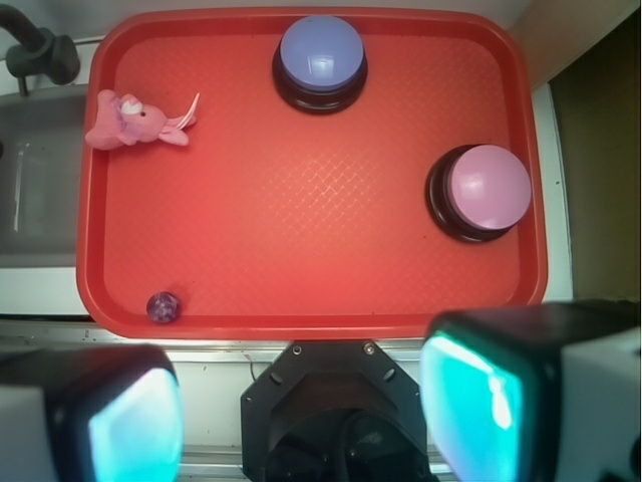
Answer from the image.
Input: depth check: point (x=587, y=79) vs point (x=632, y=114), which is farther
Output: Point (x=587, y=79) is deeper.
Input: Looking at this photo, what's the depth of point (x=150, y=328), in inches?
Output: The camera is 10.8 inches from point (x=150, y=328).
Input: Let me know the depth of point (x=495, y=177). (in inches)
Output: Around 10.4 inches.
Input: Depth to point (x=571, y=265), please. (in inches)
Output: Roughly 11.8 inches from the viewpoint.
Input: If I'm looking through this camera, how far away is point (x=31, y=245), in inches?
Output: Looks like 11.5 inches.
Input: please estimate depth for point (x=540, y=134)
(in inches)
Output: Looks like 12.3 inches.
